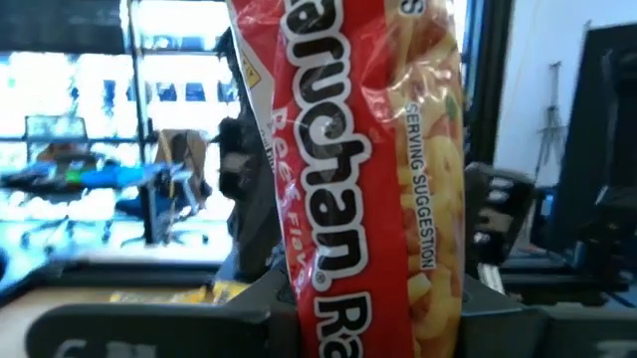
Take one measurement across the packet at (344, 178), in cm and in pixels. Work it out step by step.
True size ≈ 3.5 cm
Edge pixels: (276, 180), (462, 176)
Size in pixels = √((462 - 276)² + (180 - 176)²) = 186 px
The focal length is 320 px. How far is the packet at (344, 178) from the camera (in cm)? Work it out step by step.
Depth = focal length · true size / size in pixels = 320 · 3.5 / 186 = 6.0 cm
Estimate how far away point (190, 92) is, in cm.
309.9
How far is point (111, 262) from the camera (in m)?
0.592
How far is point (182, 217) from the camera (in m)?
2.446
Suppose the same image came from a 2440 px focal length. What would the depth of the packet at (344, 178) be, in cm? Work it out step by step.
Depth = focal length · true size / size in pixels = 2440 · 3.5 / 186 = 45.9 cm
